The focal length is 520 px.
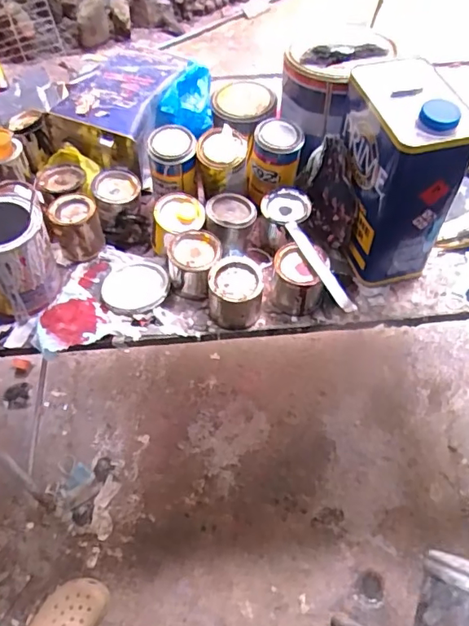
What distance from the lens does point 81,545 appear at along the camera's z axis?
1.18 m

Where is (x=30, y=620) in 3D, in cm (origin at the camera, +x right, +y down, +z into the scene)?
(-42.3, 63.6, 110.2)

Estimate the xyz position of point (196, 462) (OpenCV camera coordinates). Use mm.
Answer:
(-92, 361, 1274)

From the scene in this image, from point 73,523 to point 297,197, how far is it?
914 mm

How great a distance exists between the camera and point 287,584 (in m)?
1.15

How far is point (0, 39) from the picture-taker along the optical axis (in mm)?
2025

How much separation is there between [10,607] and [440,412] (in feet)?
3.59

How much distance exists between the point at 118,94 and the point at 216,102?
15.7cm

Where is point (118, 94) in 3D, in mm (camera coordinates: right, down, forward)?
(-183, -344, 802)

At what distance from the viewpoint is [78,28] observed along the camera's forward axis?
2.12 meters

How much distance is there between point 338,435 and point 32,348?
86.4 centimetres

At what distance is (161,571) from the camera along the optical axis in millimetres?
1164

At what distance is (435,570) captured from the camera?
396 millimetres

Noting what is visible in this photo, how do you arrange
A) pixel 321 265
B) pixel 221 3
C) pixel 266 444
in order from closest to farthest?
1. pixel 321 265
2. pixel 266 444
3. pixel 221 3

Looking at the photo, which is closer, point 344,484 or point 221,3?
point 344,484

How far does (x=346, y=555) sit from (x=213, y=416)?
44.0 cm

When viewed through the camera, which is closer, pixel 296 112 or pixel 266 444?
pixel 296 112

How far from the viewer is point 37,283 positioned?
67.0 centimetres

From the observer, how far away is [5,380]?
4.572 feet

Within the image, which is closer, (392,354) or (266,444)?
(266,444)

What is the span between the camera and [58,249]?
0.77 metres

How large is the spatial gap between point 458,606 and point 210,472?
924mm

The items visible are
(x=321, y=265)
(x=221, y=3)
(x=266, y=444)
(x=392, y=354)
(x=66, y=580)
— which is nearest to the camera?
(x=321, y=265)
